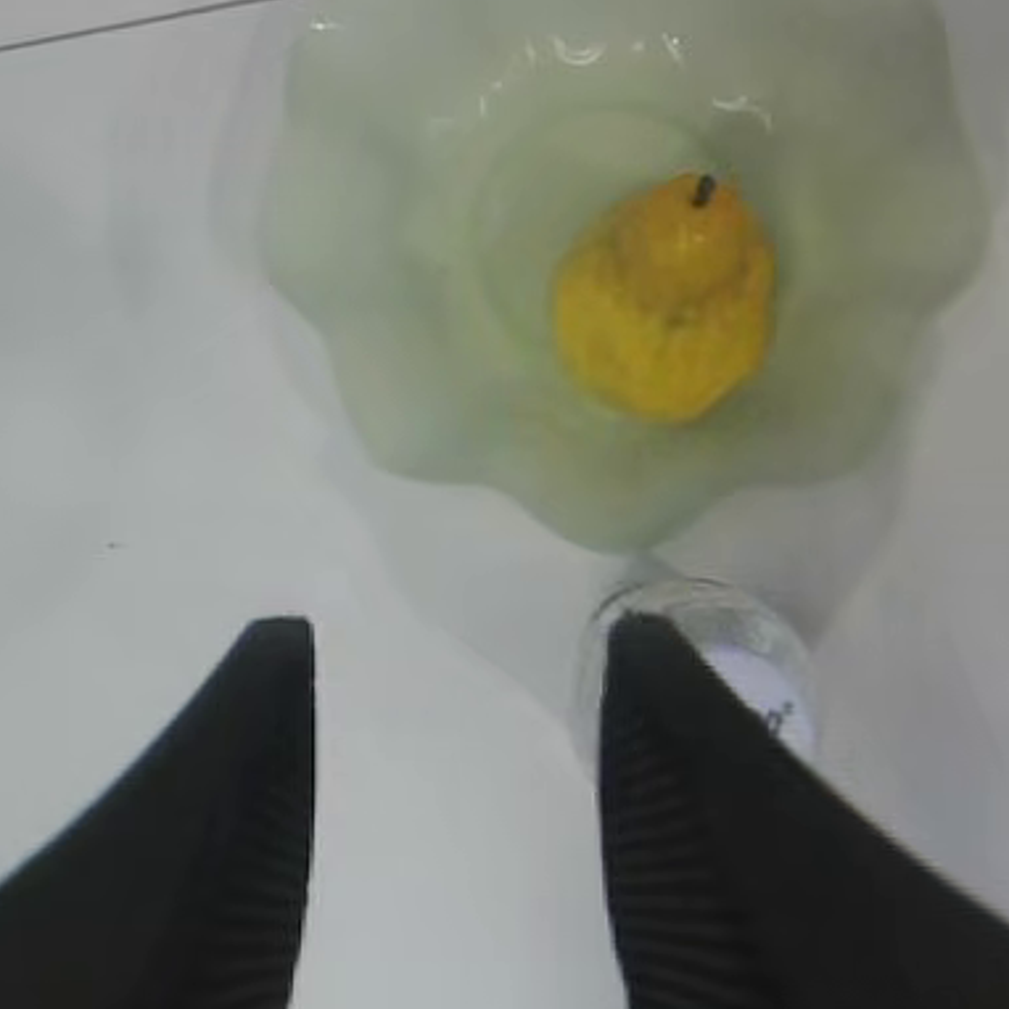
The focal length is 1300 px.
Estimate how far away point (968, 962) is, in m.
0.068
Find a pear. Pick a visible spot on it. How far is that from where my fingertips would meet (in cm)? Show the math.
Where the fingertips would meet: at (455, 712), depth ≈ 12.0 cm
Pear: at (664, 297), depth ≈ 36.8 cm
Forward = object depth - fingertip depth = 36.8 - 12.0 = 24.8 cm
Right of the fingertips ≈ 6.4 cm
Down from the fingertips ≈ -5.2 cm
Distance = √(forward² + right² + down²) = √(24.8² + 6.4² + (-5.2)²) = 26.1 cm
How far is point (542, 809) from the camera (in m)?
0.412
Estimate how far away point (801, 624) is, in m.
0.414
